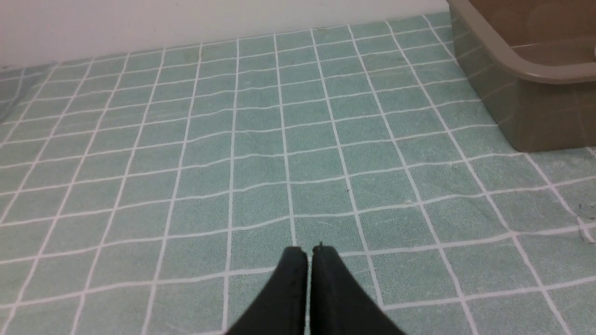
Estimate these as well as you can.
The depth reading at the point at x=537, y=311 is nine inches.
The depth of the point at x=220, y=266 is eleven inches.
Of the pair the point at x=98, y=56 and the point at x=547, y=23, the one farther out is the point at x=98, y=56.
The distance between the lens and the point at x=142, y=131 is seventeen inches.
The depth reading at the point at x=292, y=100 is seventeen inches.
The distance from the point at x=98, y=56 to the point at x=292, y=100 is twelve inches.
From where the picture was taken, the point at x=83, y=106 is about eighteen inches away.
